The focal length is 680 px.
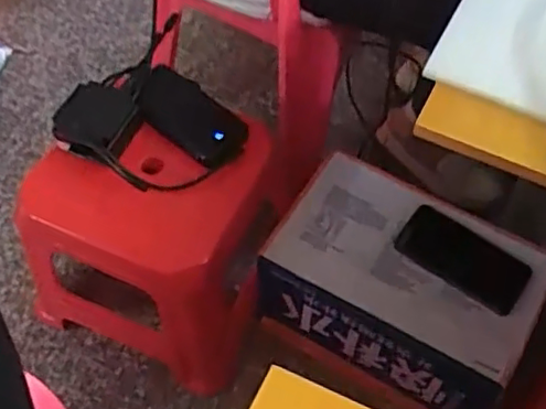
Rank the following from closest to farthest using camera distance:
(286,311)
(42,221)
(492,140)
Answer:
(492,140), (42,221), (286,311)

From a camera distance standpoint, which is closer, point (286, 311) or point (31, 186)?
point (31, 186)

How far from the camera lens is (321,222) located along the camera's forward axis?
890mm

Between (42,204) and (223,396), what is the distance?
0.355 meters

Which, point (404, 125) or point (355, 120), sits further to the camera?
point (355, 120)

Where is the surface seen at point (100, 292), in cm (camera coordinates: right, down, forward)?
(-25.3, 13.0, 102.6)

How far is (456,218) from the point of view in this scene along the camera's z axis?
0.898 m

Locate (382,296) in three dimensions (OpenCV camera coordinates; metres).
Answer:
(0.134, 0.112, 0.831)

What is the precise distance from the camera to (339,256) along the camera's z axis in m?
0.863

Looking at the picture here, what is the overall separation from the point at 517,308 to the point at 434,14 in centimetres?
37.1

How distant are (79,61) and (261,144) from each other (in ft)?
1.914

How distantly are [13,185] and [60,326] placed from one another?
0.299m

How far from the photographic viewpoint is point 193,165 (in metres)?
0.835

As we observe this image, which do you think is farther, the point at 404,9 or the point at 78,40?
the point at 78,40

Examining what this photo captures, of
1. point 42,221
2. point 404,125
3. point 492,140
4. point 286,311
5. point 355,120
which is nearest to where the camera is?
point 492,140

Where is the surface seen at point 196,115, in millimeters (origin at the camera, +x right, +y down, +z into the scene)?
(-94, -111, 862)

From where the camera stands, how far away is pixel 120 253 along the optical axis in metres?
0.789

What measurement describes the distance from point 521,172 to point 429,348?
30.8cm

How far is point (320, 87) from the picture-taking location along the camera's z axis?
88.3 cm

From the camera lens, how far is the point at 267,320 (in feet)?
3.151

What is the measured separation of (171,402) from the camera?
3.094 ft

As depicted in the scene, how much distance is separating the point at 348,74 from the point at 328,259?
464mm

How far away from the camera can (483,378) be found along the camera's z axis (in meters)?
0.772
